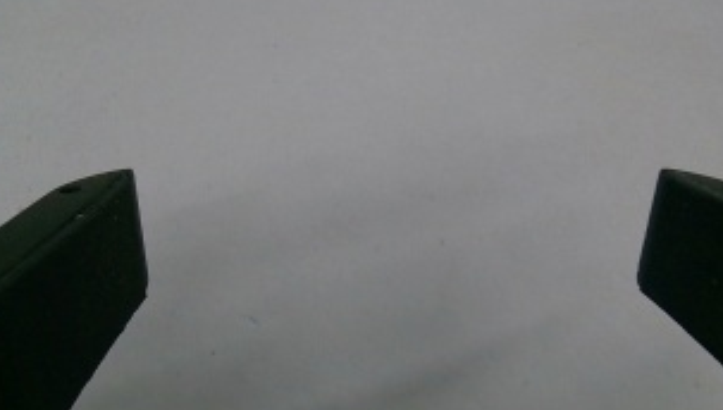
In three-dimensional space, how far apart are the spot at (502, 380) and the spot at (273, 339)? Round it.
approximately 0.05 meters

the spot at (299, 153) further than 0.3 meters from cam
no

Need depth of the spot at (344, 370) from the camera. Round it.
approximately 0.12 meters

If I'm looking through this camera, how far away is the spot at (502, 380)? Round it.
approximately 0.12 meters

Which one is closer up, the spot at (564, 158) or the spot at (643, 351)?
the spot at (643, 351)

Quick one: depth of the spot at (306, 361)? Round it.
approximately 0.12 meters

